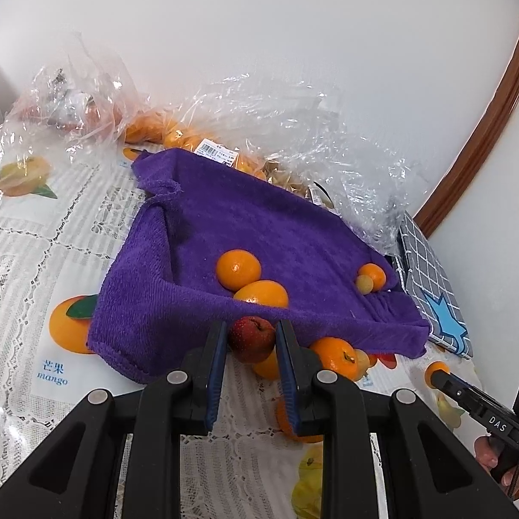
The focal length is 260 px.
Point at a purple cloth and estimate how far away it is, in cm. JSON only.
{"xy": [160, 298], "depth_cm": 12.9}
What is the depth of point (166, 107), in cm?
34.4
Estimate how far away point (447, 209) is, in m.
0.616
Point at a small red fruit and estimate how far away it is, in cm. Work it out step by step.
Position in the image: (250, 334)
Edges: (251, 316), (251, 363)
Apparent size = 363 - 316 = 47 px
True size ~ 2.2 cm
Depth = focal length * true size / apparent size = 260 * 2.2 / 47 = 12.2 cm
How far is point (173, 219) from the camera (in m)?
0.188
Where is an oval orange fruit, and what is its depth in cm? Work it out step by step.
Position in the image: (238, 267)
Edges: (217, 278), (256, 259)
Apparent size = sqrt((256 - 217)**2 + (278 - 259)**2) = 43 px
True size ~ 3.3 cm
Depth = focal length * true size / apparent size = 260 * 3.3 / 43 = 20.0 cm
